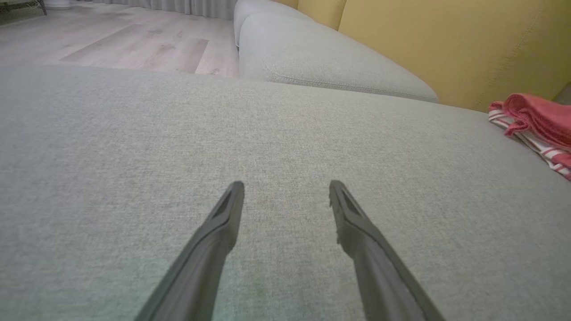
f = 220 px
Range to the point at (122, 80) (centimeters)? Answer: Roughly 25 cm.
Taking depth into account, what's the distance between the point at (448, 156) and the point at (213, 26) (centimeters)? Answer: They're about 295 cm apart.
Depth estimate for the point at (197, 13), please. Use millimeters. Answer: About 2840 mm from the camera.
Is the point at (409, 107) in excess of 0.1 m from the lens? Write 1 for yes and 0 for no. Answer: 1
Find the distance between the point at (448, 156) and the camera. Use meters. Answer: I'd say 0.23 m.
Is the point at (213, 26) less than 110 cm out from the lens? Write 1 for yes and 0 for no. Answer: 0
